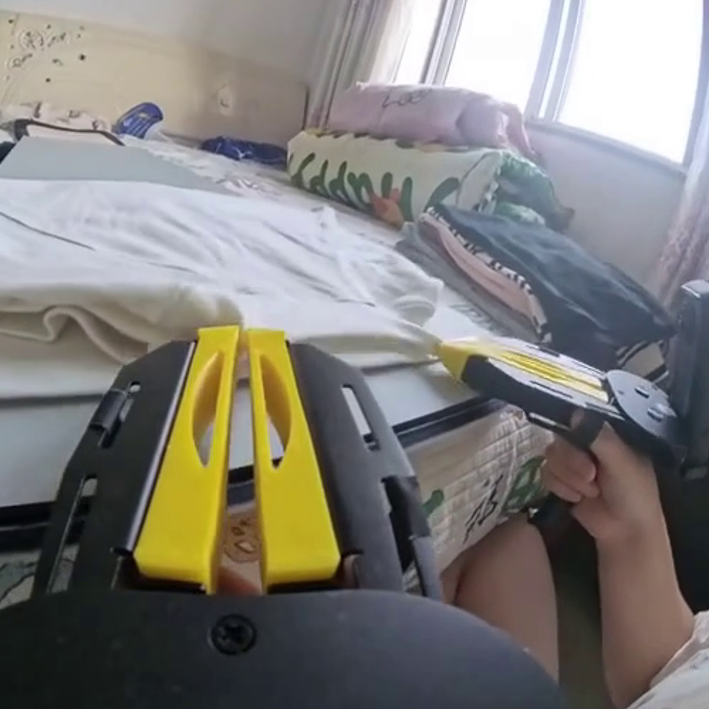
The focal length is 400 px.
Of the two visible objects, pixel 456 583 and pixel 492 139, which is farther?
pixel 492 139

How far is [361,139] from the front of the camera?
62.91 inches

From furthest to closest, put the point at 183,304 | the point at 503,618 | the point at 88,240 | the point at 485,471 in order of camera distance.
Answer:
the point at 503,618
the point at 485,471
the point at 88,240
the point at 183,304

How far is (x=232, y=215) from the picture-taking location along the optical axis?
48.5cm

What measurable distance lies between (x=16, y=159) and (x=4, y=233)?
0.688m

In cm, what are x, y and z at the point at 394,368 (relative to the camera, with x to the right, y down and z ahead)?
(3.5, 1.2, 35.3)

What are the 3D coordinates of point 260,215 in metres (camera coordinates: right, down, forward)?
(-0.126, -0.194, 0.524)

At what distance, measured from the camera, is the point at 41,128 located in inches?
53.44

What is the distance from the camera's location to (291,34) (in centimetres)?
250.2

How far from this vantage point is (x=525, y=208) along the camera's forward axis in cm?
136.9

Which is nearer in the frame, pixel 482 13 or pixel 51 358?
pixel 51 358

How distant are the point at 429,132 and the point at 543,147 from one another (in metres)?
0.669

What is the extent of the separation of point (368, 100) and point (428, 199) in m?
0.834

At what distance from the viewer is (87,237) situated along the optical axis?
299 mm

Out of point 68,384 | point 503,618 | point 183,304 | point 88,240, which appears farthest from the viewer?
point 503,618

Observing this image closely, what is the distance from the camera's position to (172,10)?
1.905 metres

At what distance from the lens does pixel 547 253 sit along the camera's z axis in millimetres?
781

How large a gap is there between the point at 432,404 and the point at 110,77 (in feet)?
9.424

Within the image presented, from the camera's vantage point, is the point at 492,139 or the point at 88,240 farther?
the point at 492,139

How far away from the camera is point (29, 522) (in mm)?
115

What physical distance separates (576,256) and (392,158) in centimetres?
87.1

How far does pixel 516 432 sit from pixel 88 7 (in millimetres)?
3131

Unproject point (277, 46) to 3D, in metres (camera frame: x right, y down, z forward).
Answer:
(-0.456, -2.376, 2.493)
